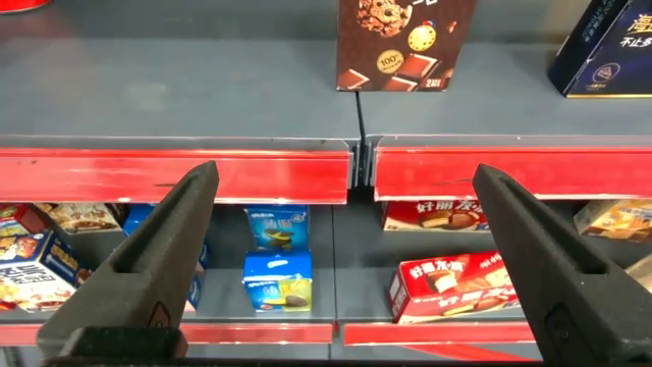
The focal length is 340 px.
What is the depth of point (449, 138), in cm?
23.2
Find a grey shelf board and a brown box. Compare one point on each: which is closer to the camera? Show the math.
Grey shelf board: pixel (148, 72), depth ≈ 28.1 cm
Brown box: pixel (401, 35), depth ≈ 22.8 cm
Comparison: 22.8 < 28.1
Answer: brown box
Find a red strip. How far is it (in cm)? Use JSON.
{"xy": [62, 174], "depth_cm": 23.0}
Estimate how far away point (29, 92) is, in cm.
26.2
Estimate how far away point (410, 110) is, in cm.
24.9
